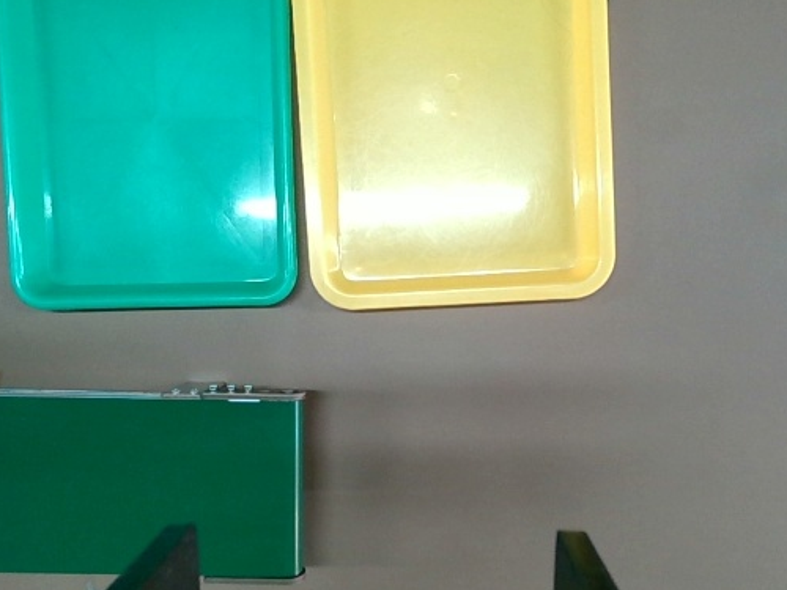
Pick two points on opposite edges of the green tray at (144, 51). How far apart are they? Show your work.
Physical size ≈ 24.9 cm
Edges: (2, 127), (289, 119)
Size in pixels = √((289 - 2)² + (127 - 119)²) = 287 px
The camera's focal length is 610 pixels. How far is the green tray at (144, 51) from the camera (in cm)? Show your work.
Depth = focal length · physical size / size in pixels = 610 · 24.9 / 287 = 52.9 cm
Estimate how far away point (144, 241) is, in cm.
55.2
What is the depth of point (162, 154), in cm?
54.7
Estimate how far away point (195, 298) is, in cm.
53.6
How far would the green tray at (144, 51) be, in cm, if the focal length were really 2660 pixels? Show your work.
Depth = focal length · physical size / size in pixels = 2660 · 24.9 / 287 = 230.8 cm
